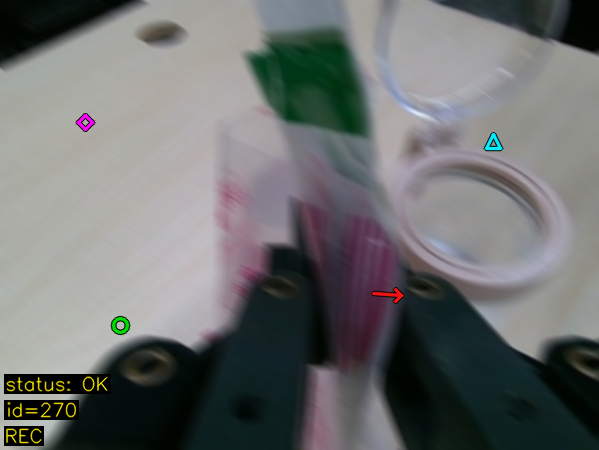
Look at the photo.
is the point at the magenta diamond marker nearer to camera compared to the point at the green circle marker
no

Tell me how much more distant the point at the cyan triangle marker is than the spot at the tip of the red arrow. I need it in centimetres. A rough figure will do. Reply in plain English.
Looks like 27 cm.

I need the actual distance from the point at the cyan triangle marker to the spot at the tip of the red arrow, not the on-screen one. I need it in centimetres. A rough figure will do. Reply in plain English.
Roughly 31 cm in a straight line.

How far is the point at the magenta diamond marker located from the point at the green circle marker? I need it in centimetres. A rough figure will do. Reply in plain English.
My estimate is 21 cm.

